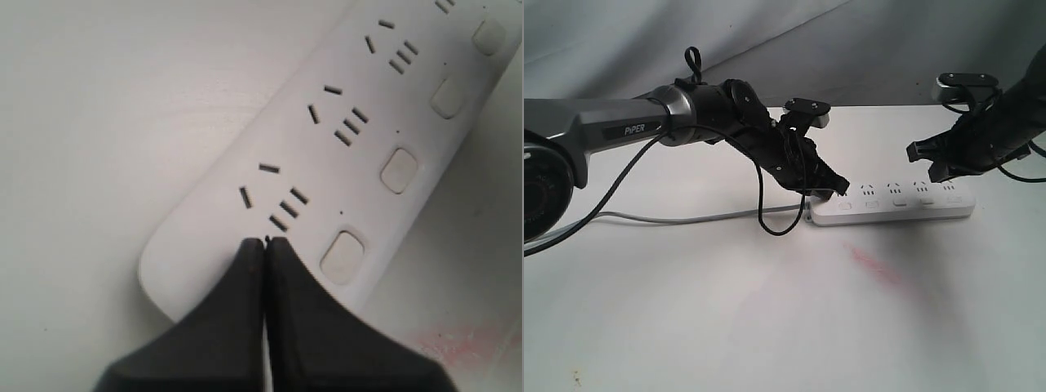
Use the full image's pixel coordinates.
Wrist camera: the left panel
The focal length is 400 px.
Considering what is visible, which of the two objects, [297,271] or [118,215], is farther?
[118,215]

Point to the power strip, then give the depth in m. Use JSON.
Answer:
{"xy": [203, 254], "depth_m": 0.129}

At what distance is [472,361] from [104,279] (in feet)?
0.52

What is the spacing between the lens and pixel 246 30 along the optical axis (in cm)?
17.9

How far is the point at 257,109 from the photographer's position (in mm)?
171

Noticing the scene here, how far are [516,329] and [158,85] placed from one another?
19.4 centimetres

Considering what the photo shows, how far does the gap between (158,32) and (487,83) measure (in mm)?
148

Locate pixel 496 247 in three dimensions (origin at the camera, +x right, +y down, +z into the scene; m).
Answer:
(0.113, 0.033, 0.194)

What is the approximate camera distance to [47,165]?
145mm

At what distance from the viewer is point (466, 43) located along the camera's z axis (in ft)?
0.61

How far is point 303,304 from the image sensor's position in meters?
0.08

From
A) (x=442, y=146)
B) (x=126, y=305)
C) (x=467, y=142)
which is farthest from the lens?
(x=467, y=142)

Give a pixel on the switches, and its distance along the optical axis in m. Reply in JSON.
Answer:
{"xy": [340, 257], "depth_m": 0.144}

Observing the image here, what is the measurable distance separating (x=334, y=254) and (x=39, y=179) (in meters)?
0.11

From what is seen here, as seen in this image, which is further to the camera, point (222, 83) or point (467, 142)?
point (467, 142)

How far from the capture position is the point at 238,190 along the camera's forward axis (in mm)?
139

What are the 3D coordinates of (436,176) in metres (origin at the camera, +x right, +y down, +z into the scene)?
(0.072, -0.001, 0.165)

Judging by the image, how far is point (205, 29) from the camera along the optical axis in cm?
17.4

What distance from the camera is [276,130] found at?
15.0 cm
